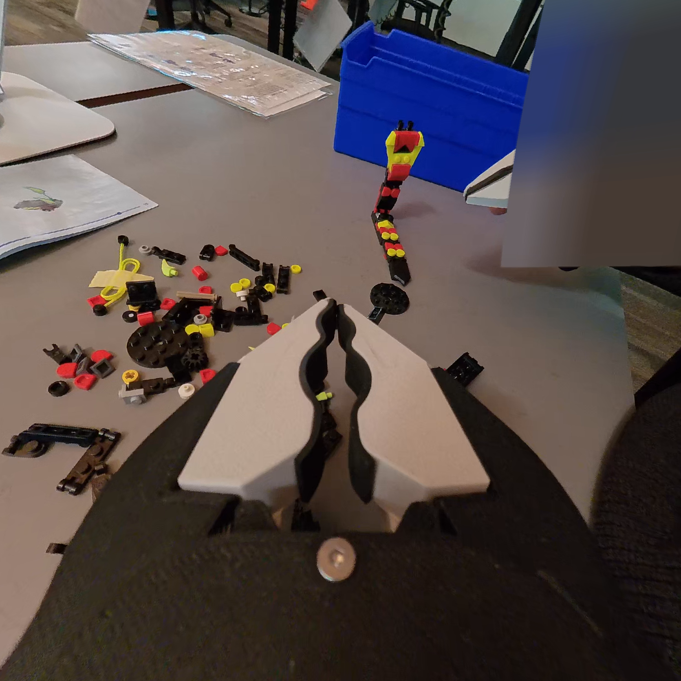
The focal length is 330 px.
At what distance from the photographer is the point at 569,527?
2.30 inches

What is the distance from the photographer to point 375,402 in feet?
0.274

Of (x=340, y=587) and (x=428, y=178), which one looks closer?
(x=340, y=587)

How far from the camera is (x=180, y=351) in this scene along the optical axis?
19.3cm

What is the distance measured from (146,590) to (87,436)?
0.137m

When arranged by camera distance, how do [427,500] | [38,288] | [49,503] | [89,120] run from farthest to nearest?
1. [89,120]
2. [38,288]
3. [49,503]
4. [427,500]

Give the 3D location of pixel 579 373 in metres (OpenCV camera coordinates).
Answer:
(0.189, 0.026, 0.258)

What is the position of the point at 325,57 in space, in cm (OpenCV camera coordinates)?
(-11.8, -228.4, 260.8)

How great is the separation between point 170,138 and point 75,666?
423 millimetres

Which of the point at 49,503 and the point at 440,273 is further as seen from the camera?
the point at 440,273

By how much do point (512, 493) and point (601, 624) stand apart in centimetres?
2.0

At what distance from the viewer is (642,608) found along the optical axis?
0.137 metres

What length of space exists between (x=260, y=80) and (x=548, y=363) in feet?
1.862

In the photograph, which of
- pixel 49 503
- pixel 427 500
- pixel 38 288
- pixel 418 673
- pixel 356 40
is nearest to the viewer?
pixel 418 673

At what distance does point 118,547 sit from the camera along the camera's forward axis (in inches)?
2.19

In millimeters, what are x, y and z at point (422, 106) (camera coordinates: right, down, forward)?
(90, -253, 349)

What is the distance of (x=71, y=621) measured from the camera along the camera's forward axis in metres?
0.048

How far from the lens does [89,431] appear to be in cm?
15.5

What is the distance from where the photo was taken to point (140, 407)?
0.172m

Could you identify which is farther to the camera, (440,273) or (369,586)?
(440,273)

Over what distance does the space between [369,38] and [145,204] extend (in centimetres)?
40.6

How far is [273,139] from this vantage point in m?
0.393

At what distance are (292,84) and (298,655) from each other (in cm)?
66.7
